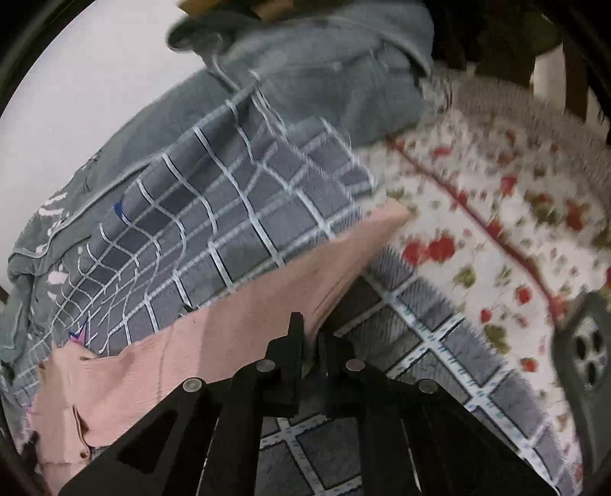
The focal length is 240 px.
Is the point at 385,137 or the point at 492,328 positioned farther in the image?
the point at 385,137

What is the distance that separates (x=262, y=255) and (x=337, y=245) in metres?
0.06

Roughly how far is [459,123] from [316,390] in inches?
12.93

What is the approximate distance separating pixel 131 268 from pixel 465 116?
0.48 m

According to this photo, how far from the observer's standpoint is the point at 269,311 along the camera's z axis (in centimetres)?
13.1

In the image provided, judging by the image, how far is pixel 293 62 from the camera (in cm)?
17.4

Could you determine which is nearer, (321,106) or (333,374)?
(333,374)

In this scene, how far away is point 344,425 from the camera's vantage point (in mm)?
85

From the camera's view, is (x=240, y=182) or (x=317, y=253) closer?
(x=317, y=253)

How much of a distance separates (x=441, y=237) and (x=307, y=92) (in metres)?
0.18

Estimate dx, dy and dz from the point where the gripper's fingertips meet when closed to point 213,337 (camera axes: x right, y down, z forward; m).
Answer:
(-0.062, 0.012, 0.005)

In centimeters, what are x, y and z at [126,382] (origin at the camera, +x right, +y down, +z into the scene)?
(-14.7, 9.9, 12.7)

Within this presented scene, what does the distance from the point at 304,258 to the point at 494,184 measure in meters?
0.17

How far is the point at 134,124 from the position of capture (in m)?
0.25

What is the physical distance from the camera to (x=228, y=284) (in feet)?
0.55

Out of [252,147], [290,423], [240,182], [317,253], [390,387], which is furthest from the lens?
[240,182]

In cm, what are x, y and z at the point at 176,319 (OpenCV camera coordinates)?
(-10.7, 4.7, 16.3)

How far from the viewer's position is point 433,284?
0.380ft

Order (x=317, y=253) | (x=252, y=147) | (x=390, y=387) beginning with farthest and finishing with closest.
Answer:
(x=252, y=147) > (x=317, y=253) > (x=390, y=387)

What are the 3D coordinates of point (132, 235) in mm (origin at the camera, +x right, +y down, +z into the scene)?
(-211, -28, 220)

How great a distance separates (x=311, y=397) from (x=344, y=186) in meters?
0.15

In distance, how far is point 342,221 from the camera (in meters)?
0.16

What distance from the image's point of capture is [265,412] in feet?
0.21

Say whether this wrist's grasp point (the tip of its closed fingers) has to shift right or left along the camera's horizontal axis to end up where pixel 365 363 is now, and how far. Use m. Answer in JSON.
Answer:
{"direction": "right", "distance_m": 0.019}

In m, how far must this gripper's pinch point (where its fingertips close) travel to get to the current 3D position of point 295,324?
0.03

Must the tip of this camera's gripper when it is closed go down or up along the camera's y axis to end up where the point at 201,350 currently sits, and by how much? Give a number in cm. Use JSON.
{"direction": "down", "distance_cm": 2.1}

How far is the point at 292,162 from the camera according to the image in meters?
0.20
